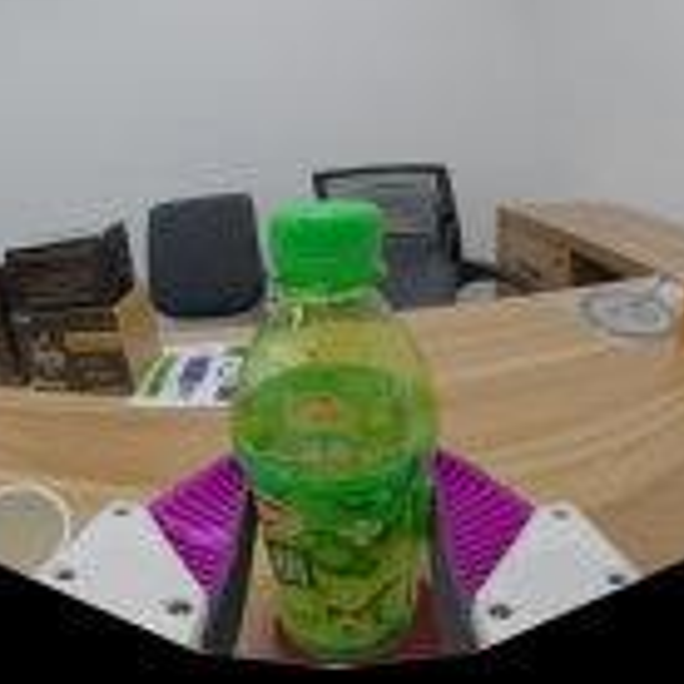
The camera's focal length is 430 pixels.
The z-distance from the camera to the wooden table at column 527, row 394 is 37.3 cm.
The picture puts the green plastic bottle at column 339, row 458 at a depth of 9.7 cm.
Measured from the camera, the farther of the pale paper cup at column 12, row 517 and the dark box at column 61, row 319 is the dark box.
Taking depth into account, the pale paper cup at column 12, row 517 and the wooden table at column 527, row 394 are 40.9 cm apart.
